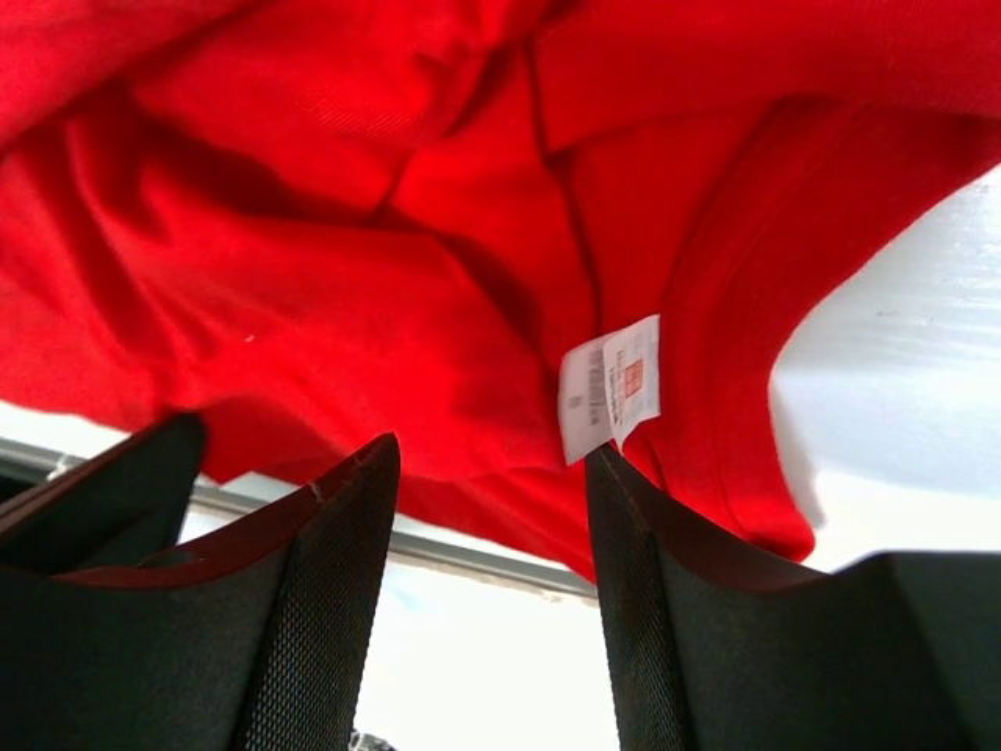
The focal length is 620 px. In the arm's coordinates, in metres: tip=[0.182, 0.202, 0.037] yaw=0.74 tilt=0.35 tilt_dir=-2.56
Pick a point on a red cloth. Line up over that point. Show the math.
Red cloth: pixel (324, 226)
Where the gripper would land: (508, 412)
Gap right in the picture ≈ -0.042 m
Gap up in the picture ≈ 0.048 m
Picture right, in the arm's axes = (cos(yaw), sin(yaw)) = (cos(0.74), sin(0.74)) = (0.738, 0.674)
Picture up, in the arm's axes = (-sin(yaw), cos(yaw)) = (-0.674, 0.738)
Move = gap right · picture right + gap up · picture up = -0.042 · (0.738, 0.674) + 0.048 · (-0.674, 0.738) = (-0.063, 0.007) m
Target = tip + move = (0.182, 0.202) + (-0.063, 0.007) = (0.119, 0.209) m
Distance to move = √((-0.063)² + 0.007²) = 0.063 m
Lined up already (within 0.02 m)? 0.063 ≥ 0.02, so no
